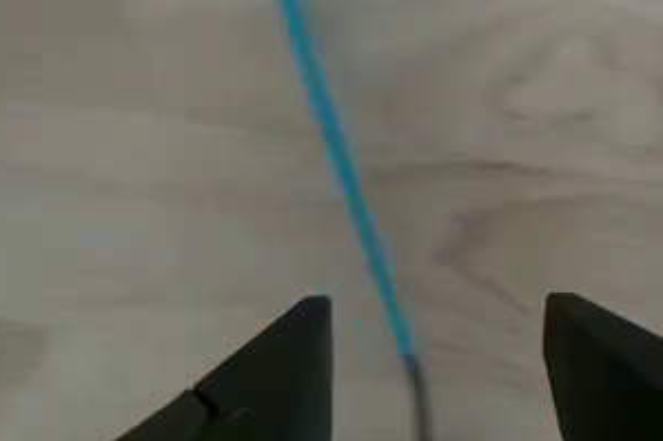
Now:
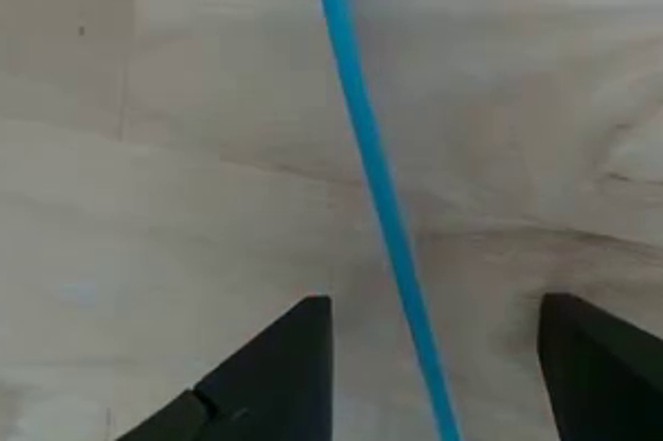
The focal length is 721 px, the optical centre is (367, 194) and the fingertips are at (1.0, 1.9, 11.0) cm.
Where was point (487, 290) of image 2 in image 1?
[422, 213]
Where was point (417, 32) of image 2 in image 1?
[357, 12]
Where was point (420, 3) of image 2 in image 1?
out of view
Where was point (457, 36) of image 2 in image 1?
[388, 14]
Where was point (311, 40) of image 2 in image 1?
[269, 28]
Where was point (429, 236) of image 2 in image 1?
[373, 173]
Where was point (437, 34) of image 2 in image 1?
[372, 13]
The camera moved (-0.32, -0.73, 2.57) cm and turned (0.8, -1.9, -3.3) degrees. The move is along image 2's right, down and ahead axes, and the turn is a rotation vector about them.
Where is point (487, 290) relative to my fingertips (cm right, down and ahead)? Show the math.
In image 1: (422, 213)
Lens distortion: small
Without the rotation = (422, 213) rotated by (-0.8, 1.9, 3.3) degrees = (445, 227)
Disparity in y = 227 - 290 = -63 px
Pixels from centre = 227 - 194 = 33 px
Depth = (focal length × move down - pixels from centre × move ahead) / disparity = (721 × (-0.73) - 33 × 2.57) / (-63) = (-526.33 - 84.81) / (-63) = -611.14 / (-63) = 9.7 cm
Right of the camera = (x - centre x) × depth / focal length = (487 - 367) × 9.7 / 721 = 1.6 cm
Down from the camera = (y - centre y) × depth / focal length = (290 - 194) × 9.7 / 721 = 1.3 cm
From the fingertips = (right, down, depth) - fingertips = (1.6, 1.3, 9.7) - (1.0, 1.9, 11.0) = (0.6, -0.6, -1.3) cm
Between the fingers? maybe
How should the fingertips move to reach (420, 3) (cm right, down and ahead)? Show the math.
In image 1: out of view, so can't triangulate
Estimated depth ≈ 9.5 cm
Right of the camera = (x - centre x) × depth / focal length = (420 - 367) × 9.5 / 721 = 0.7 cm
Down from the camera = (y - centre y) × depth / focal length = (3 - 194) × 9.5 / 721 = -2.5 cm
From the fingertips = (right, down, depth) - fingertips = (0.7, -2.5, 9.5) - (1.0, 1.9, 11.0) = (-0.3, -4.4, -1.5) cm
Between the fingers? no
